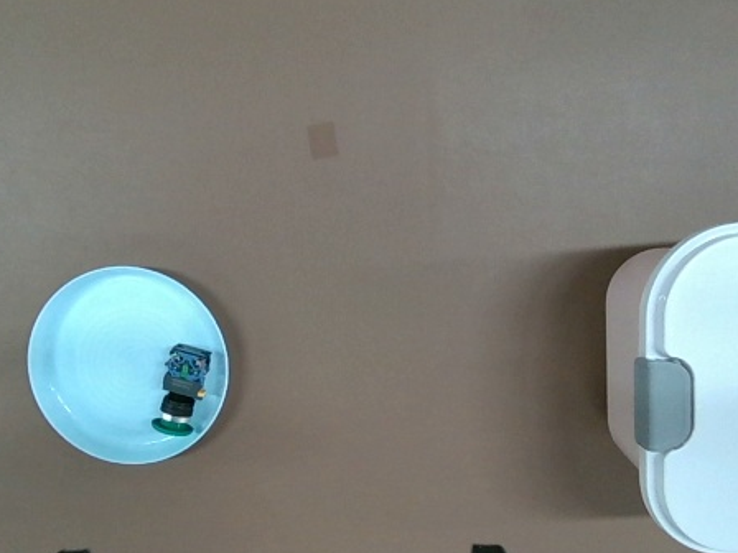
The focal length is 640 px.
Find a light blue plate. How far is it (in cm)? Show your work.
Pixel: (107, 328)
Opposite edges: (28, 365), (228, 365)
Size in the image = 228 − 28 = 200 px
Physical size ≈ 18.4 cm
Distance = focal length × physical size / size in the image = 640 × 18.4 / 200 = 58.9 cm
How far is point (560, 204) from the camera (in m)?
0.561
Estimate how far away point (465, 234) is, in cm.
56.7
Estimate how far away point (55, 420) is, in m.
0.591
